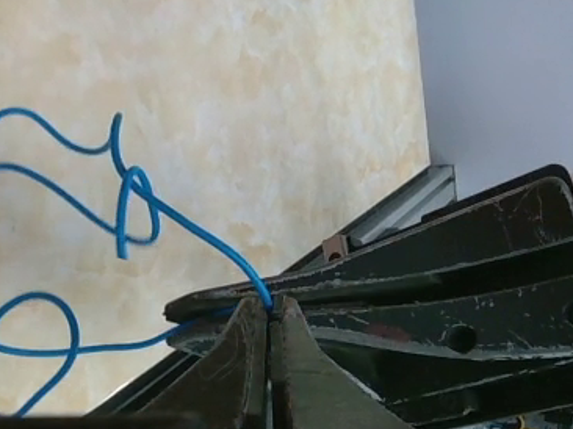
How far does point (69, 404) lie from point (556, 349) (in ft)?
0.708

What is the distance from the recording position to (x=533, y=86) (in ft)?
2.321

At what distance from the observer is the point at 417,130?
0.689 meters

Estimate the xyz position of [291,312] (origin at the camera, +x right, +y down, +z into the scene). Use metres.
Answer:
(0.001, 0.021, 0.130)

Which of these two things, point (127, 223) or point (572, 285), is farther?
point (127, 223)

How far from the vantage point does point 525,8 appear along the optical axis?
685 millimetres

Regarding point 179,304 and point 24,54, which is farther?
point 24,54

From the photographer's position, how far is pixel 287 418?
0.076 metres

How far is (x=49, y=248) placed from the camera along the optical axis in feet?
0.895

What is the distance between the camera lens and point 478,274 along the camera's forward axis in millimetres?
183

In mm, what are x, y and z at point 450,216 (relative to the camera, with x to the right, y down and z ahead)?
(50, 1, 189)

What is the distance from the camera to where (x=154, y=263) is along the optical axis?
0.331 m

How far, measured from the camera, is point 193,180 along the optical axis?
0.360 meters

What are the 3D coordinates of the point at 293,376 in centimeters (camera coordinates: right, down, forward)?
(0.1, 2.5, 9.3)

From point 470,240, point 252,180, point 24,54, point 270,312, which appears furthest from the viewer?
point 252,180

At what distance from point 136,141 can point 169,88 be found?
1.63 inches

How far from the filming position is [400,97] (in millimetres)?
641

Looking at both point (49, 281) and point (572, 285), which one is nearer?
point (572, 285)

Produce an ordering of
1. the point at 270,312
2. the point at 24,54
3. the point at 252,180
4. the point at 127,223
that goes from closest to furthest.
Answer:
1. the point at 270,312
2. the point at 24,54
3. the point at 127,223
4. the point at 252,180

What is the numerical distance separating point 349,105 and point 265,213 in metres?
0.165

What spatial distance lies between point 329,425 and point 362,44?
1.722 ft

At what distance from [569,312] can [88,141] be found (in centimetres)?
22.2

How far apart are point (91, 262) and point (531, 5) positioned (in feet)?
1.924
